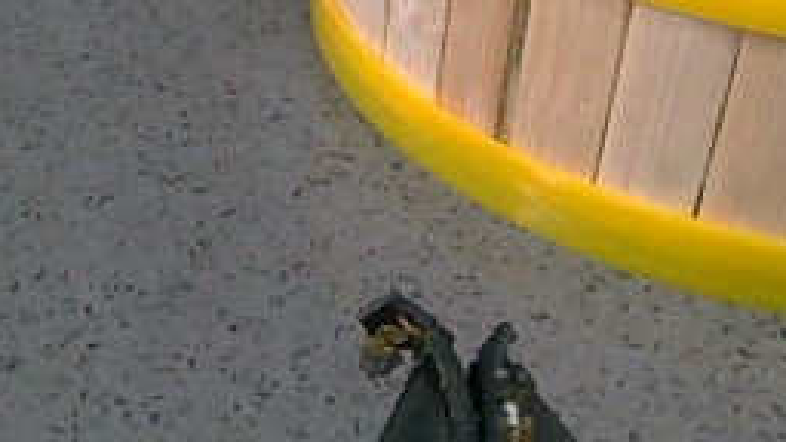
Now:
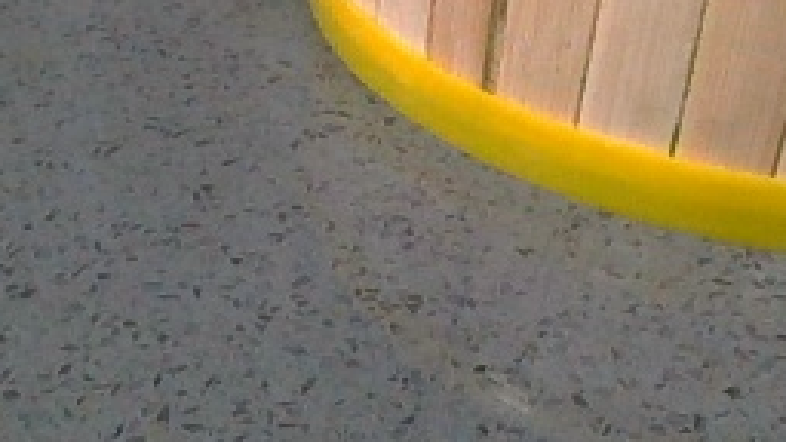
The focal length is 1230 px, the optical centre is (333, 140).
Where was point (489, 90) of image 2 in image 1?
[503, 141]
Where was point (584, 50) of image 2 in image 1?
[604, 106]
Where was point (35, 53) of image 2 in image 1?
[25, 87]
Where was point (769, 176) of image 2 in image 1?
out of view
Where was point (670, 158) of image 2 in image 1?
[694, 219]
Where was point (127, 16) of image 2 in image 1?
[122, 44]
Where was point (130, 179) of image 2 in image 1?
[123, 232]
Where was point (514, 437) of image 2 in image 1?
out of view
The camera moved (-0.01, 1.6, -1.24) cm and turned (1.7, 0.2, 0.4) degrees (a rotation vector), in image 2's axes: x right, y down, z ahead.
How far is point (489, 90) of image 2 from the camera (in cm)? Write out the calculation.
Same point in image 1: (503, 141)
Lens distortion: small
Without the rotation = (503, 141) rotated by (-1.7, -0.2, -0.4) degrees = (499, 176)
Disparity in y = 176 - 90 = 86 px
Pixels from centre = 176 - 140 = 36 px
Depth = (focal length * move down - pixels from centre * move ahead) / disparity = (1230 * 1.6 - 36 * (-1.24)) / 86 = (1968 - (-44.64)) / 86 = 2012.64 / 86 = 23.4 cm
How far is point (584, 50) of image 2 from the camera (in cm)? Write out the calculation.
Same point in image 1: (604, 106)
Lens distortion: small
Without the rotation = (604, 106) rotated by (-1.7, -0.2, -0.4) degrees = (599, 141)
Disparity in y = 141 - 50 = 91 px
Pixels from centre = 141 - 140 = 1 px
Depth = (focal length * move down - pixels from centre * move ahead) / disparity = (1230 * 1.6 - 1 * (-1.24)) / 91 = (1968 - (-1.24)) / 91 = 1969.24 / 91 = 21.6 cm
